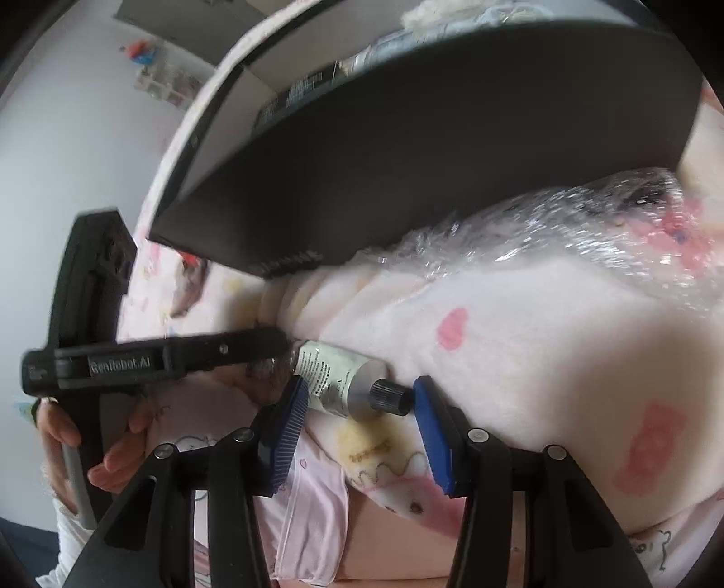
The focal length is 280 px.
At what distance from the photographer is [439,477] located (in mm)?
73

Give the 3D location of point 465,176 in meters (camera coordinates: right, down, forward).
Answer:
(0.042, -0.052, 0.095)

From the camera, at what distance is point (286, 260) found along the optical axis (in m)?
0.18

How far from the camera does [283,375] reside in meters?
0.17

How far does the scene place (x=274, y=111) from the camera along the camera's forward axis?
0.20m

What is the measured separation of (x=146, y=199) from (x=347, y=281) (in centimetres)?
104.2

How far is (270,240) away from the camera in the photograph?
0.15 metres

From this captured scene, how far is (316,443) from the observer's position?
14.4 cm

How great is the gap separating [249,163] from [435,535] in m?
0.18

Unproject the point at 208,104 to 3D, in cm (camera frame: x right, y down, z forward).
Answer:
(-13.1, -18.0, 17.0)

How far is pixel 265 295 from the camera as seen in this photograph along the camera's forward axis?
0.681ft

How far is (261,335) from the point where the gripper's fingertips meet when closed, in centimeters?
5.8

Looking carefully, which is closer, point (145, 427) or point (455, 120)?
point (455, 120)

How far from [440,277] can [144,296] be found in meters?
0.56

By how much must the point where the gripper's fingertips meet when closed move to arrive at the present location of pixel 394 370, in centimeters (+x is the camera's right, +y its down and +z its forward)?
(1.6, -0.8, 0.0)

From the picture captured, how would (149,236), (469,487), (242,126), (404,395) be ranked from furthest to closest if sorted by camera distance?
1. (242,126)
2. (149,236)
3. (404,395)
4. (469,487)

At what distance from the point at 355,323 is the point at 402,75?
120 millimetres

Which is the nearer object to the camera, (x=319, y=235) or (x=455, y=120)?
(x=455, y=120)

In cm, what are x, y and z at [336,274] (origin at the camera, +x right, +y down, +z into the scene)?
(-1.3, -2.1, 17.0)

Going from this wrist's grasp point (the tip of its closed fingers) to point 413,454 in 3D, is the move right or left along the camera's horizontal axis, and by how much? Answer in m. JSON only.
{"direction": "right", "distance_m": 0.024}

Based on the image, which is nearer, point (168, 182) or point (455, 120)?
point (455, 120)

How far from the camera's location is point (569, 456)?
5.9cm

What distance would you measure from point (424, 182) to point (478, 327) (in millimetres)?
64

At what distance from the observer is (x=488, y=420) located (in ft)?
0.31

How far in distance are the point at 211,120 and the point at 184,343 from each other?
0.652ft

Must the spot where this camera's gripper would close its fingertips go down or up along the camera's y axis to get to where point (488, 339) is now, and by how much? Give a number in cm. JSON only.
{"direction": "up", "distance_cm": 2.4}

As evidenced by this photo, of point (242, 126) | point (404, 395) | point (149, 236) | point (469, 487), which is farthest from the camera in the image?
point (242, 126)
